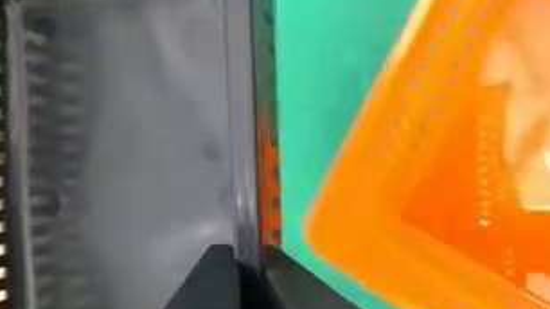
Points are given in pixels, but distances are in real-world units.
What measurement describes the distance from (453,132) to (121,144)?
0.15m

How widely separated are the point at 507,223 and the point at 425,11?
0.09 meters

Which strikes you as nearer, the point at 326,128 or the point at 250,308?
the point at 250,308

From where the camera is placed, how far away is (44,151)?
170 millimetres

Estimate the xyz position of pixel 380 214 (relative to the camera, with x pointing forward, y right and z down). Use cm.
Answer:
(25.3, 4.4, 2.6)

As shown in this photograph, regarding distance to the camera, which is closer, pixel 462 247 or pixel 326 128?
pixel 462 247

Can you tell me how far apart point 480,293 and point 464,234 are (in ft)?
0.08

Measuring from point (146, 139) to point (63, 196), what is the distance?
0.106ft

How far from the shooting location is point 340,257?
0.23 m

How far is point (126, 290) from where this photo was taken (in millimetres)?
163

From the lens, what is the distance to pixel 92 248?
6.53 inches

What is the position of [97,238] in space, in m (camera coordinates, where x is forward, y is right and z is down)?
(0.166, -0.052, 0.025)

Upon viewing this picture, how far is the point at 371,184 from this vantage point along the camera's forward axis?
0.783 feet

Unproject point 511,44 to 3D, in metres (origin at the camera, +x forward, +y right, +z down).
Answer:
(0.245, 0.093, -0.044)

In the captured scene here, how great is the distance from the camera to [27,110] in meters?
0.17

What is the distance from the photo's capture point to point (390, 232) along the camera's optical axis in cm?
25.7

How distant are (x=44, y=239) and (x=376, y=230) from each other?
14.0cm

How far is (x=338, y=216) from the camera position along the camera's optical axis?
232 mm

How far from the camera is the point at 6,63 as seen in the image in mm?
169

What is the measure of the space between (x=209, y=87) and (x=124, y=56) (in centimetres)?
2.8

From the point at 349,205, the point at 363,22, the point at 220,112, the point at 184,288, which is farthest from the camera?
the point at 363,22

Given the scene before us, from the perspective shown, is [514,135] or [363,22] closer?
[514,135]

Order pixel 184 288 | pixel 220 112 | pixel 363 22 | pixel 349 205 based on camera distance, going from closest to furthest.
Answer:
pixel 184 288 < pixel 220 112 < pixel 349 205 < pixel 363 22
